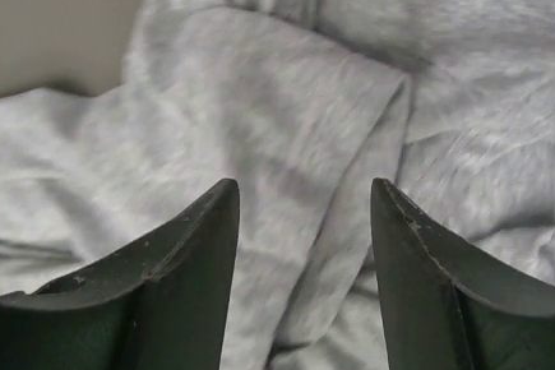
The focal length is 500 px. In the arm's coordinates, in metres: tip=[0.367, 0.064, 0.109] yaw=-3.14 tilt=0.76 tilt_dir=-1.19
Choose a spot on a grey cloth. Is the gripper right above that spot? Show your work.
Grey cloth: at (355, 35)
Going straight down, the gripper lands at: (367, 135)
Error right in the picture ≈ -0.008 m
Error up in the picture ≈ 0.045 m
Picture right, in the arm's axes = (cos(yaw), sin(yaw)) = (cos(-3.14), sin(-3.14)) = (-1.000, -0.002)
Picture up, in the arm's axes = (-sin(yaw), cos(yaw)) = (0.002, -1.000)
Move = error right × picture right + error up × picture up = -0.008 × (-1.000, -0.002) + 0.045 × (0.002, -1.000) = (0.008, -0.045) m
Goal = tip + move = (0.367, 0.064) + (0.008, -0.045) = (0.375, 0.019) m
Length of the move = √(0.008² + (-0.045)²) = 0.046 m
Lined up (within 0.02 m)? 0.046 ≥ 0.02, so no
